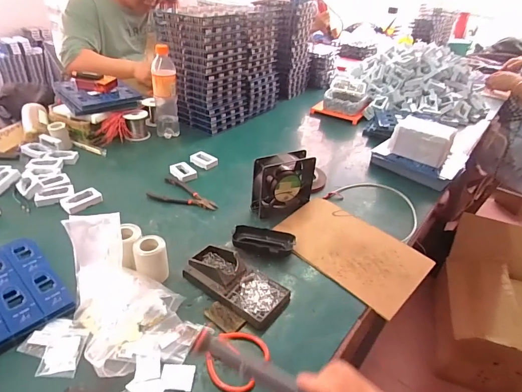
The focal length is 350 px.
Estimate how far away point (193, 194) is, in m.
0.76
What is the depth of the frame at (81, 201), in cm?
72.3
